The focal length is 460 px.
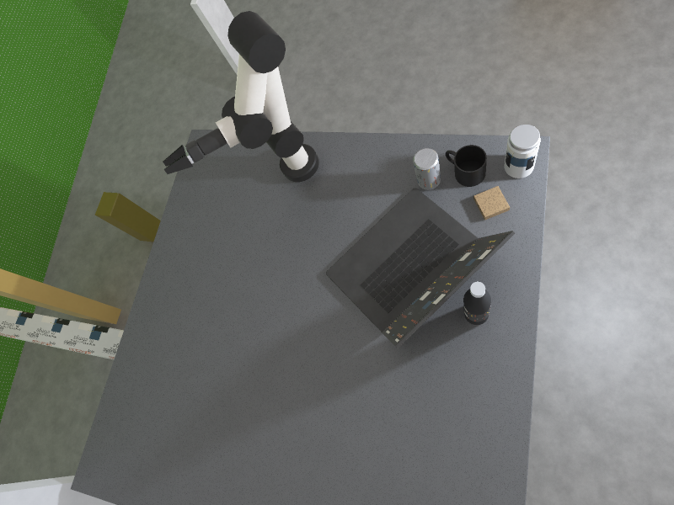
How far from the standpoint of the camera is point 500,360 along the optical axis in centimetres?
111.2

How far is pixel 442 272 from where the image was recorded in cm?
121.1

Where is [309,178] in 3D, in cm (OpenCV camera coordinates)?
(-8.5, -23.1, 143.0)

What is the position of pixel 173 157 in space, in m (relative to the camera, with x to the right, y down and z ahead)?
(-0.418, -0.242, 1.178)

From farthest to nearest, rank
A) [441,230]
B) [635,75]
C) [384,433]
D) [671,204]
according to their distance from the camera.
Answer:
[635,75] > [671,204] > [441,230] > [384,433]

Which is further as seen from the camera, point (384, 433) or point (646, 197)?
point (646, 197)

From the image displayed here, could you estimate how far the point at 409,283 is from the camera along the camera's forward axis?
1.224 m

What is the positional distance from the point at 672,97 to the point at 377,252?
169.6 centimetres

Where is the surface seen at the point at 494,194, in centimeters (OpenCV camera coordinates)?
(42.4, -15.7, 123.9)

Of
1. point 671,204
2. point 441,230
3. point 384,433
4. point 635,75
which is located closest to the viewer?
point 384,433

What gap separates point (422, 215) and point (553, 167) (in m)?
1.102

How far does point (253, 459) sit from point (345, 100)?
1.896 meters

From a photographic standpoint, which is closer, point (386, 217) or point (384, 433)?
point (384, 433)

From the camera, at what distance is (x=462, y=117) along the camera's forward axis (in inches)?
89.21

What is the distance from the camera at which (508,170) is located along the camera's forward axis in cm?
124.5

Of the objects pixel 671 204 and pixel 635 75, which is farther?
pixel 635 75

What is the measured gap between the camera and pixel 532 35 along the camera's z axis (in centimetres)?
232.2

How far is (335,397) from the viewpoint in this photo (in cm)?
118.4

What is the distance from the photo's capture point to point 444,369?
113.9 cm

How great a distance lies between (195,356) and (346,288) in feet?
1.579

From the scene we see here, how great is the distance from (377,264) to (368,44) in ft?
5.845

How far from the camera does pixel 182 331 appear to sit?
4.487 feet

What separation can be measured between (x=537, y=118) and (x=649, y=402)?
4.220 feet
